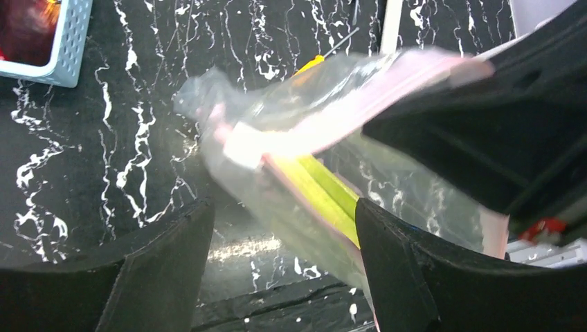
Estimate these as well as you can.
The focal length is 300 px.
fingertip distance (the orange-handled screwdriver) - 15 inches
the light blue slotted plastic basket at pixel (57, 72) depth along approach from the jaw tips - 8 inches
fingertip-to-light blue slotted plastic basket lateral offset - Left 10 inches
